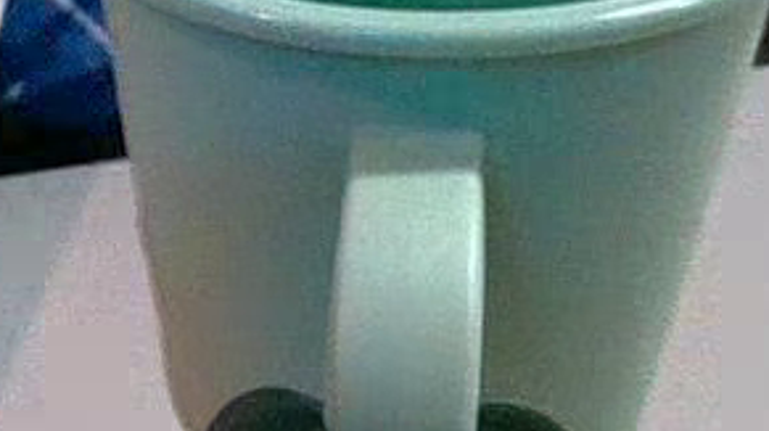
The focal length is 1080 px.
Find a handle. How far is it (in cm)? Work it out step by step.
Location: (413, 215)
Edges: (330, 331), (483, 340)
Span in pixels = sqrt((483 - 330)^2 + (340 - 331)^2) = 153 px
True span: about 1.2 cm
Distance = focal length * true span / span in pixels = 1080 * 1.2 / 153 = 8.5 cm
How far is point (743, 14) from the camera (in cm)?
10.0
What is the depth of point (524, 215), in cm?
10.1
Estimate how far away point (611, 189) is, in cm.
10.3
